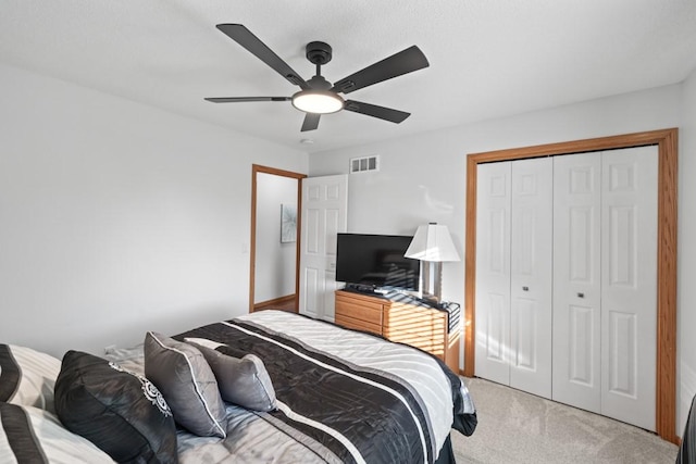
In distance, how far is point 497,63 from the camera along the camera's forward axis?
6.68ft

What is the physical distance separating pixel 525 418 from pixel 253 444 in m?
2.30

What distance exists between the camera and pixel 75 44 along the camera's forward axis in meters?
1.92

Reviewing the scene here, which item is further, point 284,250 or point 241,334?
point 284,250

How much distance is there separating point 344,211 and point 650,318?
3020mm

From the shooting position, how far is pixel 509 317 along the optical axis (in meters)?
2.96

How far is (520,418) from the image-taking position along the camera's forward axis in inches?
96.9

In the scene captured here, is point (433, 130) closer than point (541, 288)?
No

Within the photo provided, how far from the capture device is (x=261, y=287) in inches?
213

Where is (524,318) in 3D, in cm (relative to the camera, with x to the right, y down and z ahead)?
(162, 80, 288)

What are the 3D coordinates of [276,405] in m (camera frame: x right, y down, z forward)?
(-0.31, 0.76, 1.36)

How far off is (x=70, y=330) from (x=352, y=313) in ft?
8.13

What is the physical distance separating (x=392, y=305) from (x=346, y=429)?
2.03 metres

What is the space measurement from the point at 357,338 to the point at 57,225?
2455mm

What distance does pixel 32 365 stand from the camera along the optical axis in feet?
4.09

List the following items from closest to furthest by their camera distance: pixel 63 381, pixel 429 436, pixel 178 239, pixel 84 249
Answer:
1. pixel 63 381
2. pixel 429 436
3. pixel 84 249
4. pixel 178 239

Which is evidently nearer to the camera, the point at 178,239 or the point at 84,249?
the point at 84,249

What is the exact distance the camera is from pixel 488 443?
2.17 m

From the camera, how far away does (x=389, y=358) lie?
1798 mm

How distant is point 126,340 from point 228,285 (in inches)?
42.6

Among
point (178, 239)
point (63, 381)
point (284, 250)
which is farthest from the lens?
point (284, 250)

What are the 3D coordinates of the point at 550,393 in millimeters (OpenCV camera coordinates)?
(1779, 1421, 2744)

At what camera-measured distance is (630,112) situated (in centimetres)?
243
